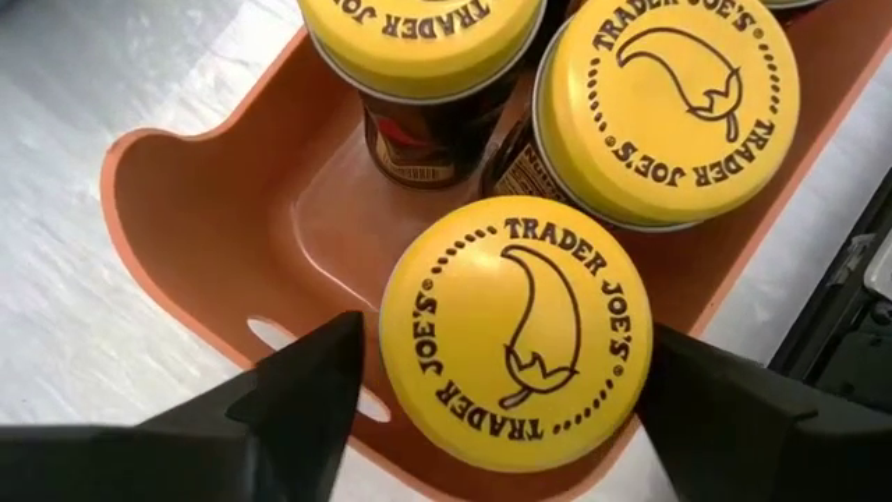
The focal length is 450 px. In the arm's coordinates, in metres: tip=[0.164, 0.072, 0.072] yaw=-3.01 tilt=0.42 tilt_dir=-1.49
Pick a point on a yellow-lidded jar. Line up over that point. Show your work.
Yellow-lidded jar: pixel (516, 299)
Where the gripper would land: (495, 329)
Offset right in the picture: about 0.000 m
Offset up in the picture: about 0.008 m
Picture right, in the arm's axes = (cos(yaw), sin(yaw)) = (cos(-3.01), sin(-3.01)) = (-0.991, -0.131)
Picture up, in the arm's axes = (-sin(yaw), cos(yaw)) = (0.131, -0.991)
Move = offset right * picture right + offset up * picture up = 0.000 * (-0.991, -0.131) + 0.008 * (0.131, -0.991) = (0.001, -0.008) m
Target = tip + move = (0.164, 0.072) + (0.001, -0.008) = (0.165, 0.064) m
Length of the move = sqrt(0.001^2 + (-0.008)^2) = 0.008 m
Lined up before the move (within 0.02 m)? 0.008 < 0.02, so yes
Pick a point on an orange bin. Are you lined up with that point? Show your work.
Orange bin: pixel (211, 225)
Where the gripper would land: (495, 329)
Offset right in the picture: about -0.086 m
Offset up in the picture: about 0.029 m
Picture right, in the arm's axes = (cos(yaw), sin(yaw)) = (cos(-3.01), sin(-3.01)) = (-0.991, -0.131)
Picture up, in the arm's axes = (-sin(yaw), cos(yaw)) = (0.131, -0.991)
Move = offset right * picture right + offset up * picture up = -0.086 * (-0.991, -0.131) + 0.029 * (0.131, -0.991) = (0.089, -0.017) m
Target = tip + move = (0.164, 0.072) + (0.089, -0.017) = (0.253, 0.055) m
Length of the move = sqrt(0.089^2 + (-0.017)^2) = 0.091 m
Lined up (within 0.02 m)? 0.091 >= 0.02, so no
